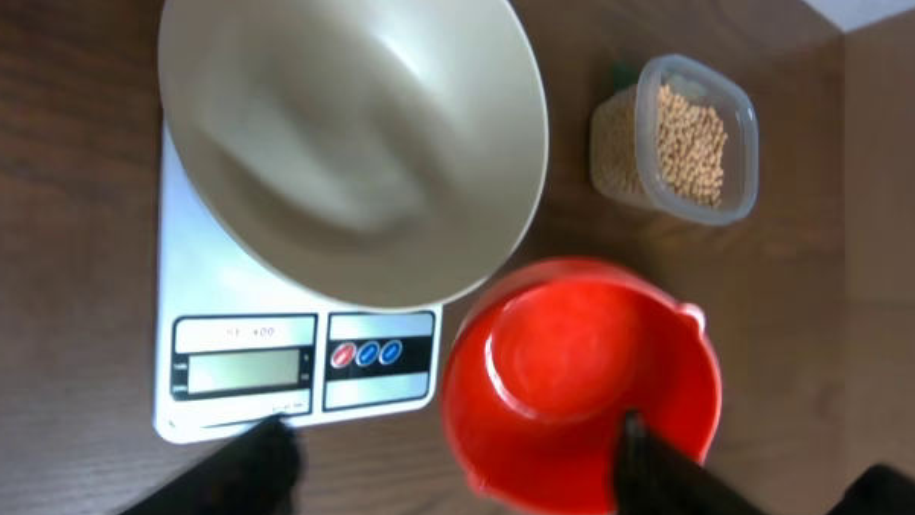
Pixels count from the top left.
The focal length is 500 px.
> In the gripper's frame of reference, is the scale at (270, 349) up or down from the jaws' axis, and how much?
down 2.8 inches
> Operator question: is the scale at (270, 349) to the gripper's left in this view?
yes
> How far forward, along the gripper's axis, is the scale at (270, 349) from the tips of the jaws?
about 5.4 inches
